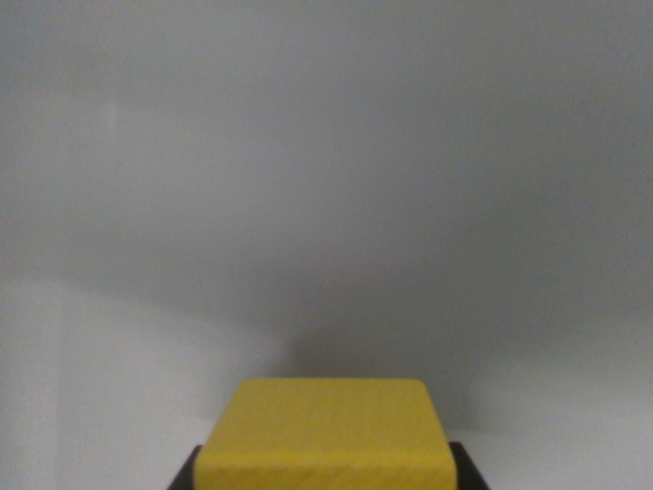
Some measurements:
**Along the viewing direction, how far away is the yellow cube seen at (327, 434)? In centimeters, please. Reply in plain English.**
Somewhere near 11.4 cm.

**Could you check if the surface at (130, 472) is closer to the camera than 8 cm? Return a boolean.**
false

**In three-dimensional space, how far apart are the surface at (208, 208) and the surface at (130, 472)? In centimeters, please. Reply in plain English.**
7.3 cm

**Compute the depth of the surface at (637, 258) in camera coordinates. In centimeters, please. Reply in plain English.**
It's roughly 15.3 cm from the lens.

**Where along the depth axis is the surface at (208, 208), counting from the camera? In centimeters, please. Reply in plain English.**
I'd estimate 15.8 cm.

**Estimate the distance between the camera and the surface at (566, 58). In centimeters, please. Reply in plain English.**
The surface at (566, 58) sits about 14.9 cm away.

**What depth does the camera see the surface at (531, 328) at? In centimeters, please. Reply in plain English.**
15.7 cm.

